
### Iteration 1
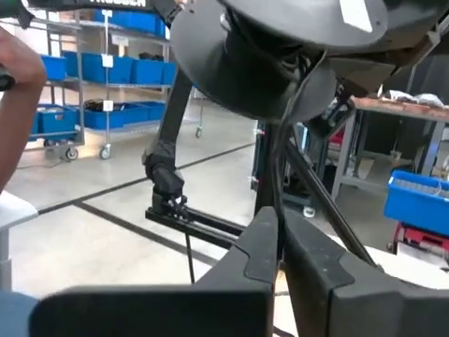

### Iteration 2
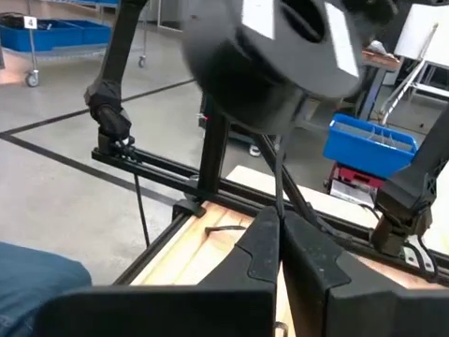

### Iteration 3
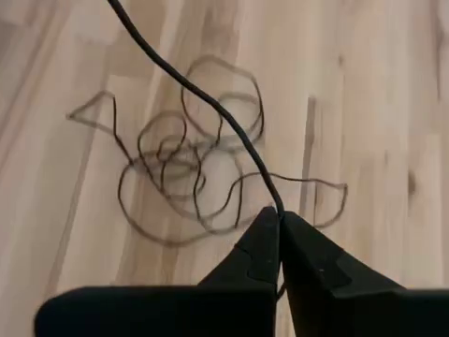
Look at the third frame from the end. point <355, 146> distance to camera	2.67 m
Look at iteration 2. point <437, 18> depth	3.47 m
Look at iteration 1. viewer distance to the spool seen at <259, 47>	0.10 m
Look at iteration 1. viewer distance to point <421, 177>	1.84 m
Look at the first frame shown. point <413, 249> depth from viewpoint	1.79 m
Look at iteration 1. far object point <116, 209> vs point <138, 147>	point <138, 147>
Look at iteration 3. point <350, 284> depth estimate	0.06 m
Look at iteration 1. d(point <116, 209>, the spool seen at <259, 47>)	2.40 m
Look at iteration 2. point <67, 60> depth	4.08 m
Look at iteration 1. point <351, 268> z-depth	0.06 m
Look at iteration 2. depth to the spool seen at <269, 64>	0.09 m
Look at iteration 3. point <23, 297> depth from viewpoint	0.28 m
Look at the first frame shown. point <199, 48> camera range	0.11 m
